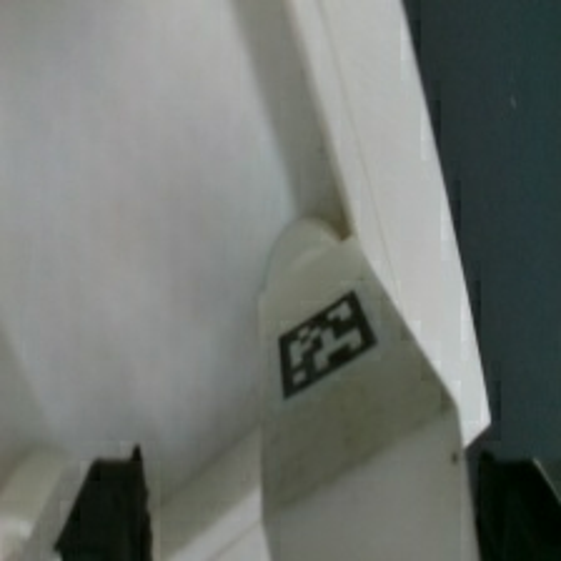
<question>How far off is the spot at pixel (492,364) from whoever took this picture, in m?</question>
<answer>The spot at pixel (492,364) is at a depth of 0.167 m.</answer>
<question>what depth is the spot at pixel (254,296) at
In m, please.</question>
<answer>The distance from the camera to the spot at pixel (254,296) is 0.152 m.</answer>
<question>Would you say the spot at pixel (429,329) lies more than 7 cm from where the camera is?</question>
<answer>yes</answer>
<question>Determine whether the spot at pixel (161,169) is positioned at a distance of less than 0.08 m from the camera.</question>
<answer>no</answer>
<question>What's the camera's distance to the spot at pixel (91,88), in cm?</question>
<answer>The distance between the lens and the spot at pixel (91,88) is 13.5 cm.</answer>
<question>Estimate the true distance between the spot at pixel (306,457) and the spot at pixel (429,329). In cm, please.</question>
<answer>The vector from the spot at pixel (306,457) to the spot at pixel (429,329) has a length of 7.7 cm.</answer>
